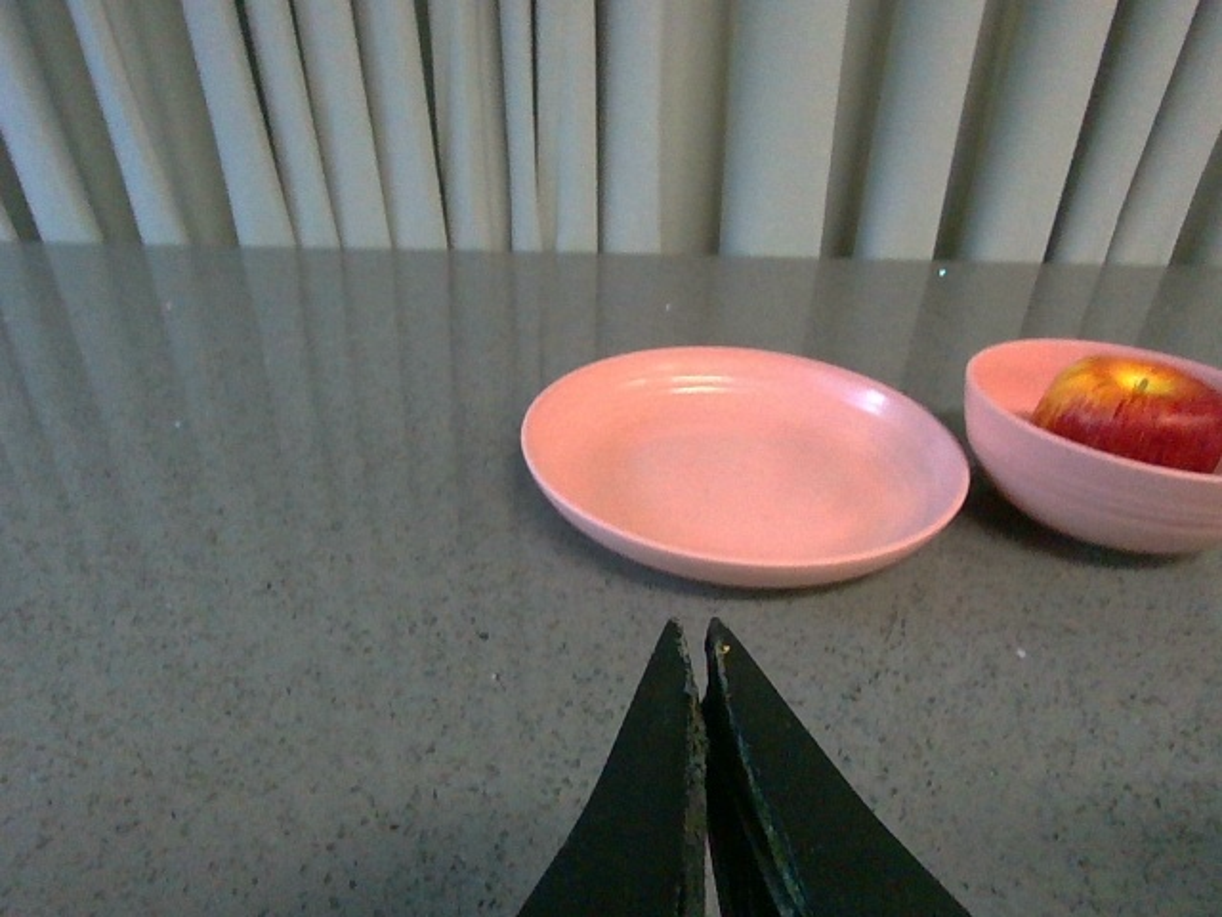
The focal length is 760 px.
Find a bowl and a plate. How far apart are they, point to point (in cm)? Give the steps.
Bowl: at (1091, 488), depth ≈ 28.3 cm
Plate: at (747, 461), depth ≈ 37.0 cm
Offset across the image ≈ 11.4 cm
Depth offset = 37.0 − 28.3 = 8.7 cm
Straight-line distance = √(offset across the image² + depth offset²) = √(11.4² + 8.7²) = 14.3 cm
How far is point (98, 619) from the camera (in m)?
0.270
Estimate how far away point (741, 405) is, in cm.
41.4
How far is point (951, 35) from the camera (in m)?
0.615
